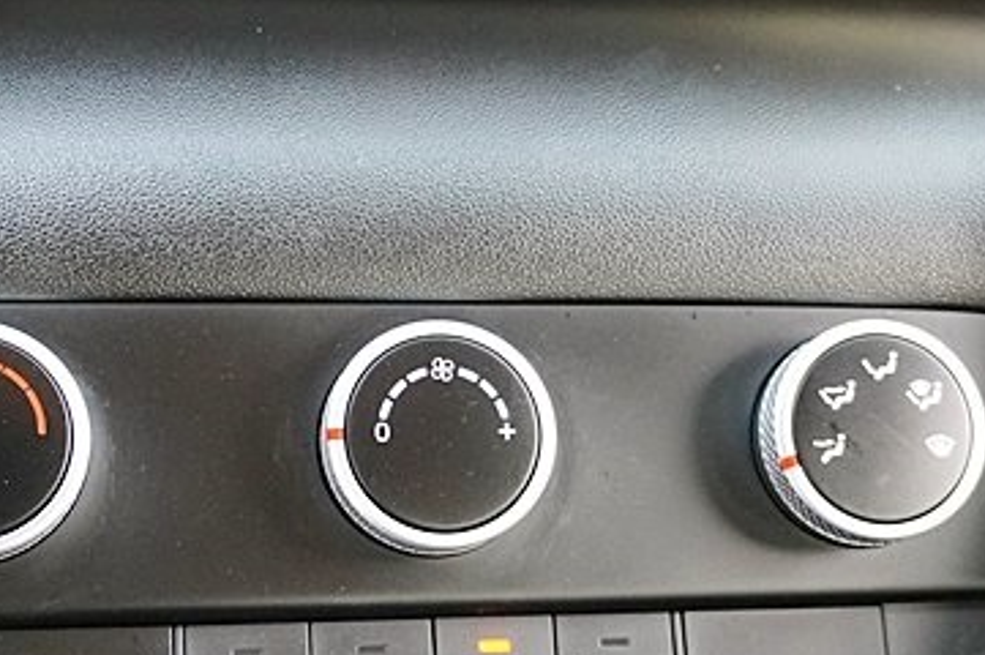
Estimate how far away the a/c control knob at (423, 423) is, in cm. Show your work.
Edges: (317, 436), (559, 436)
Actual span ≈ 4.7 cm
Span in pixels = 559 - 317 = 242 px
Focal length ≈ 1940 px
Depth = focal length · actual span / span in pixels = 1940 · 4.7 / 242 = 37.7 cm
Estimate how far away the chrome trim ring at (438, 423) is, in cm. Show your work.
Edges: (317, 437), (559, 437)
Actual span ≈ 4.7 cm
Span in pixels = 559 - 317 = 242 px
Depth = focal length · actual span / span in pixels = 1940 · 4.7 / 242 = 37.7 cm
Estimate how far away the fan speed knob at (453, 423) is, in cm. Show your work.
Edges: (317, 436), (559, 436)
Actual span ≈ 4.7 cm
Span in pixels = 559 - 317 = 242 px
Depth = focal length · actual span / span in pixels = 1940 · 4.7 / 242 = 37.7 cm
